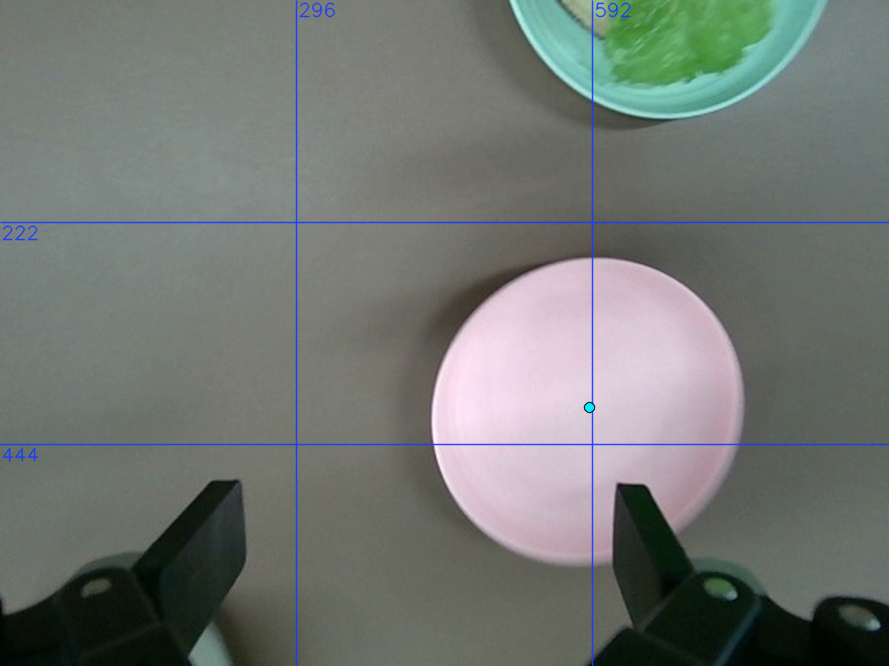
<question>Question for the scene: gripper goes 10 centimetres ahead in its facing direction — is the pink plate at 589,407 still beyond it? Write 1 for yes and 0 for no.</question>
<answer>1</answer>
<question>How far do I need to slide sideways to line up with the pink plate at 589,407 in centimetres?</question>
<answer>9.2 centimetres to the right</answer>
